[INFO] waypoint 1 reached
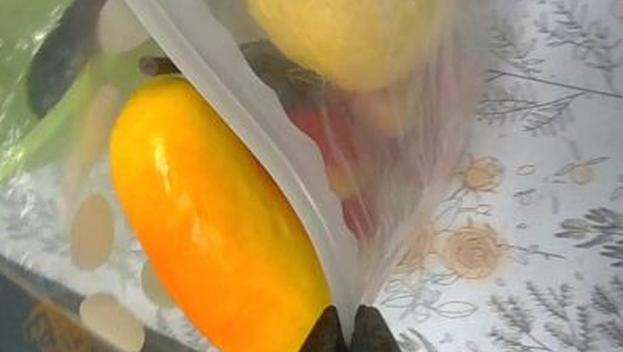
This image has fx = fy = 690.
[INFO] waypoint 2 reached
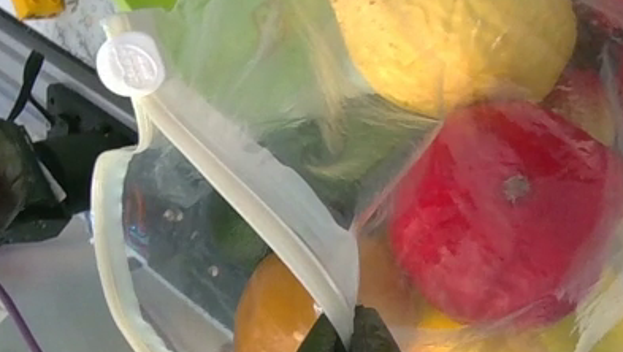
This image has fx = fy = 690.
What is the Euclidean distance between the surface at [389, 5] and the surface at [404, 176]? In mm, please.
49 millimeters.
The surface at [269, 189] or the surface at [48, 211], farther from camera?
The surface at [48, 211].
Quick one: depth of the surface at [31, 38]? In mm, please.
646 millimeters.
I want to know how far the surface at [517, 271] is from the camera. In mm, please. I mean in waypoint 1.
330 millimeters.
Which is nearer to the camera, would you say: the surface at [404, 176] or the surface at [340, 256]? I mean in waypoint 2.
The surface at [340, 256].
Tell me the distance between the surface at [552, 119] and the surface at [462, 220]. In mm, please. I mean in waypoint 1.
66 millimeters.
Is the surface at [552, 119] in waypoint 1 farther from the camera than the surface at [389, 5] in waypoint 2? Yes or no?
Yes.
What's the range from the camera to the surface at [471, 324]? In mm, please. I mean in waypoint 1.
341 millimeters.
